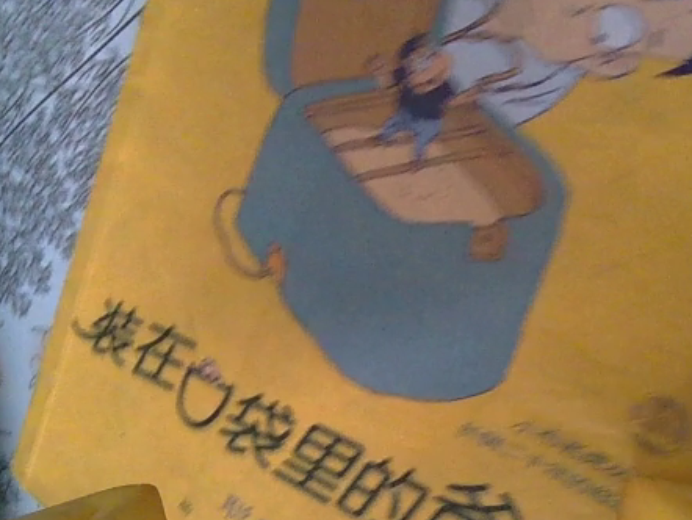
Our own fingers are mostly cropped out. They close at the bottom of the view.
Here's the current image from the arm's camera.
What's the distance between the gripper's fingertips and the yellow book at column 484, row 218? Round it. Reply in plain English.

5 centimetres from the fingertips.

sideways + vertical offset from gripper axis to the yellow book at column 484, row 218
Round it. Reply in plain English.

Move the gripper 2 centimetres right and 4 centimetres up.

